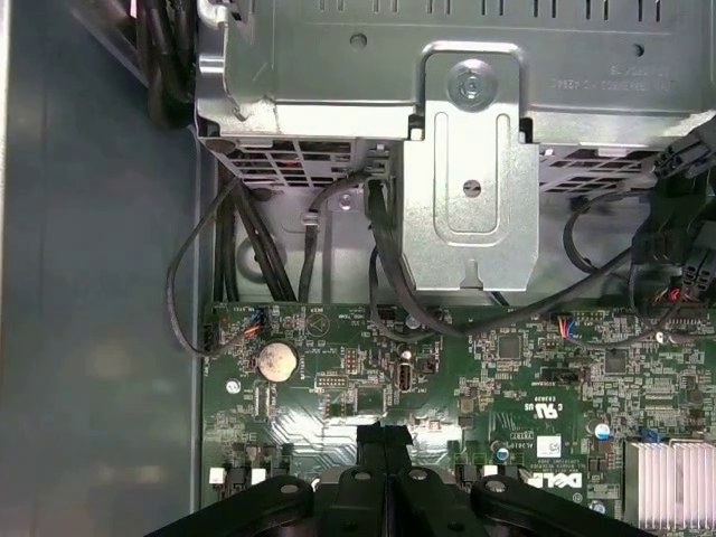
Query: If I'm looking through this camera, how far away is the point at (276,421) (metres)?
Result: 0.235 meters.
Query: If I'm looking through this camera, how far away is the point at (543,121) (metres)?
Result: 0.159 meters.
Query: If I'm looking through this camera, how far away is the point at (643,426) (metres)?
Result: 0.238 meters.
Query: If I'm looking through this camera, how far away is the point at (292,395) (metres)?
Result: 0.235 meters.
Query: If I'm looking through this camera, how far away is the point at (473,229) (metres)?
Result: 0.155 meters.
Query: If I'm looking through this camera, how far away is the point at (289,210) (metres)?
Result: 0.254 meters.
